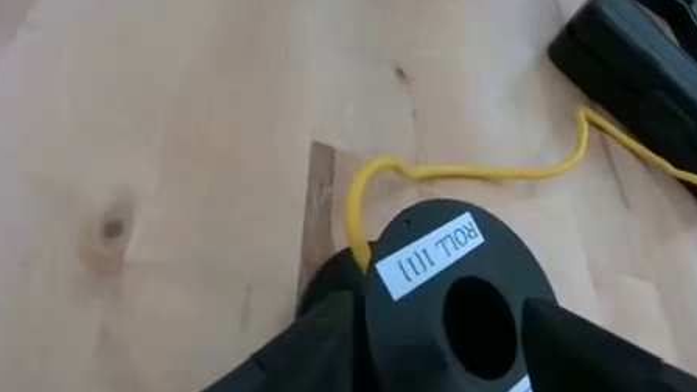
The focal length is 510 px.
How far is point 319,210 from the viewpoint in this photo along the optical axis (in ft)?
0.545

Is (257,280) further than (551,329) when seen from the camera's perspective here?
Yes

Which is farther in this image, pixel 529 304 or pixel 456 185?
pixel 456 185

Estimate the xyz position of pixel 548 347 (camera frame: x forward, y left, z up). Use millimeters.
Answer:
(85, -36, -27)

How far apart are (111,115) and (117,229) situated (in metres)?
0.038

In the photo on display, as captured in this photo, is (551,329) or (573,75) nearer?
(551,329)

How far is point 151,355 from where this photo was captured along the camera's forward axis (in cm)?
12.1

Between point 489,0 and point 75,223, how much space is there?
275 millimetres

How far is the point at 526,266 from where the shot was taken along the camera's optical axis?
0.136 meters

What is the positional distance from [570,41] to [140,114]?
0.252 meters

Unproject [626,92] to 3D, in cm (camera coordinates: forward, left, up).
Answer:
(29.5, -16.8, 6.3)

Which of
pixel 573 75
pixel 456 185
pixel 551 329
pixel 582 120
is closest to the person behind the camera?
pixel 551 329

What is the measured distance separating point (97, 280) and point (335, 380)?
73 mm

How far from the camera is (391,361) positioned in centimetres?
10.1

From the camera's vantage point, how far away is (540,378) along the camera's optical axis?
0.089 m

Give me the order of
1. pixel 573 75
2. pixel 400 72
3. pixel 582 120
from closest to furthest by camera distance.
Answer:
pixel 400 72
pixel 582 120
pixel 573 75

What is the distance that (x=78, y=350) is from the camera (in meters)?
0.116

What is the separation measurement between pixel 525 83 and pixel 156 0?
189 mm

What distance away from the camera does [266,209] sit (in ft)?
0.518

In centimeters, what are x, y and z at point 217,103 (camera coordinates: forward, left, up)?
(17.3, 4.3, 3.0)

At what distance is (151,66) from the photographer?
0.559ft

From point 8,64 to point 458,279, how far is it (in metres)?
0.135

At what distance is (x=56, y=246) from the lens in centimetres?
12.6
